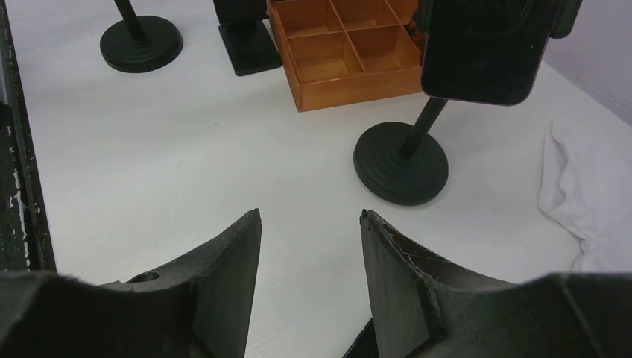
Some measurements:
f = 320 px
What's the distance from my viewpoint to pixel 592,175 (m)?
0.386
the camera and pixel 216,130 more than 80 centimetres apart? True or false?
false
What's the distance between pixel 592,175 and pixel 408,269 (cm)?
43.9
